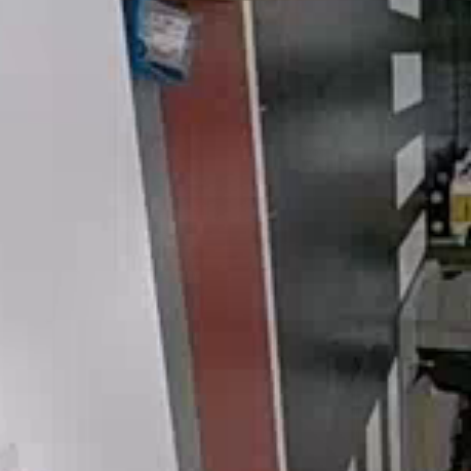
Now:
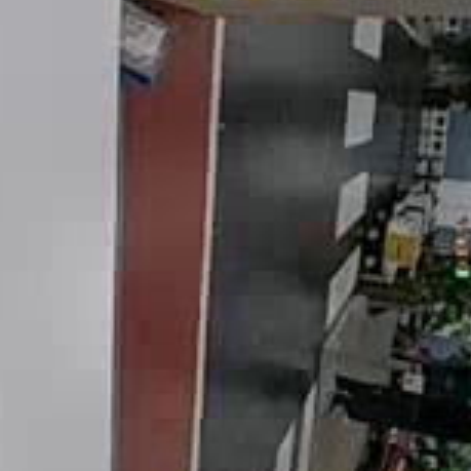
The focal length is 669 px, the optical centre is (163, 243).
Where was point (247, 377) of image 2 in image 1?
[324, 358]
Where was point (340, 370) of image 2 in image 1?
[420, 341]
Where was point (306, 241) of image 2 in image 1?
[367, 214]
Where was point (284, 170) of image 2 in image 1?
[334, 145]
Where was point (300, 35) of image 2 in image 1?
[332, 5]
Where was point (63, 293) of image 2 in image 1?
[98, 295]
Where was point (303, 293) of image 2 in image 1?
[371, 267]
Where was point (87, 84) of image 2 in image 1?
[93, 80]
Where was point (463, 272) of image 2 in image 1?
out of view
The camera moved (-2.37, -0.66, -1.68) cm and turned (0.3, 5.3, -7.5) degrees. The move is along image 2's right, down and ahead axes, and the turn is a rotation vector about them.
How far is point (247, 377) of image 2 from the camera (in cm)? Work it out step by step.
Same point in image 1: (324, 358)
Lens distortion: small
Without the rotation = (324, 358) rotated by (-0.3, -5.3, 7.5) degrees = (244, 375)
Disparity in x = 244 - 247 = -3 px, too small to triangulate
Estimated depth ≈ 412.0 cm
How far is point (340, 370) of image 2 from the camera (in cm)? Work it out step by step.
Same point in image 1: (420, 341)
Lens distortion: small
Without the rotation = (420, 341) rotated by (-0.3, -5.3, 7.5) degrees = (337, 369)
Disparity in x = 337 - 340 = -3 px, too small to triangulate
Estimated depth ≈ 726.1 cm
